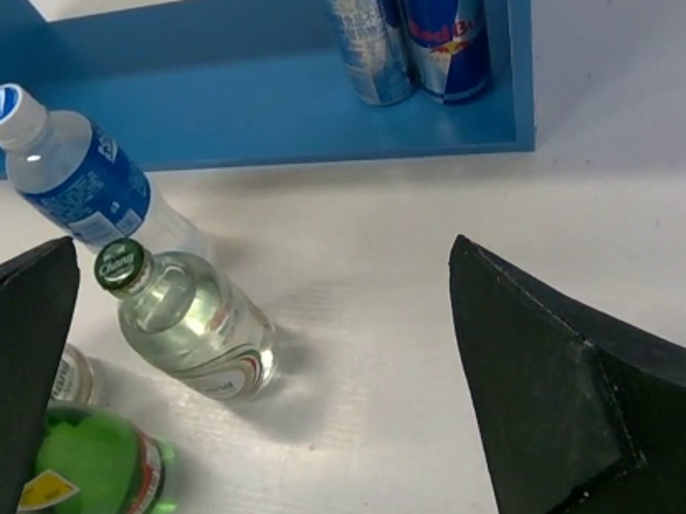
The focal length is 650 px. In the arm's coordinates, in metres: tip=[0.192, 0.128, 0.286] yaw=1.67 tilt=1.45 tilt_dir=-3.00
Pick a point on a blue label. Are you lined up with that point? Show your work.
Blue label: pixel (101, 204)
Going straight down, the gripper lands at: (439, 458)
Offset right in the image ~ -0.165 m
Offset up in the image ~ 0.130 m
Image right, in the arm's axes = (cos(yaw), sin(yaw)) = (cos(1.67), sin(1.67)) = (-0.099, 0.995)
Image up, in the arm's axes = (-sin(yaw), cos(yaw)) = (-0.995, -0.099)
Move = offset right * image right + offset up * image up = -0.165 * (-0.099, 0.995) + 0.130 * (-0.995, -0.099) = (-0.113, -0.177) m
Goal = tip + move = (0.192, 0.128) + (-0.113, -0.177) = (0.079, -0.049) m
Distance to move = sqrt((-0.113)**2 + (-0.177)**2) = 0.210 m
Lined up (within 0.02 m)? 0.210 >= 0.02, so no
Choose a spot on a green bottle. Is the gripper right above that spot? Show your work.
Green bottle: pixel (101, 473)
Going straight down, the gripper lands at: (439, 458)
Offset right in the image ~ -0.175 m
Offset up in the image ~ -0.012 m
Image right, in the arm's axes = (cos(yaw), sin(yaw)) = (cos(1.67), sin(1.67)) = (-0.099, 0.995)
Image up, in the arm's axes = (-sin(yaw), cos(yaw)) = (-0.995, -0.099)
Move = offset right * image right + offset up * image up = -0.175 * (-0.099, 0.995) + (-0.012) * (-0.995, -0.099) = (0.029, -0.173) m
Goal = tip + move = (0.192, 0.128) + (0.029, -0.173) = (0.221, -0.045) m
Distance to move = sqrt(0.029**2 + (-0.173)**2) = 0.175 m
Lined up (within 0.02 m)? 0.175 >= 0.02, so no
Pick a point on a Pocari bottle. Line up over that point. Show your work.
Pocari bottle: pixel (65, 164)
Going straight down, the gripper lands at: (439, 458)
Offset right in the image ~ -0.167 m
Offset up in the image ~ 0.136 m
Image right, in the arm's axes = (cos(yaw), sin(yaw)) = (cos(1.67), sin(1.67)) = (-0.099, 0.995)
Image up, in the arm's axes = (-sin(yaw), cos(yaw)) = (-0.995, -0.099)
Move = offset right * image right + offset up * image up = -0.167 * (-0.099, 0.995) + 0.136 * (-0.995, -0.099) = (-0.119, -0.180) m
Goal = tip + move = (0.192, 0.128) + (-0.119, -0.180) = (0.073, -0.052) m
Distance to move = sqrt((-0.119)**2 + (-0.180)**2) = 0.216 m
Lined up before moving (within 0.02 m)? 0.216 >= 0.02, so no
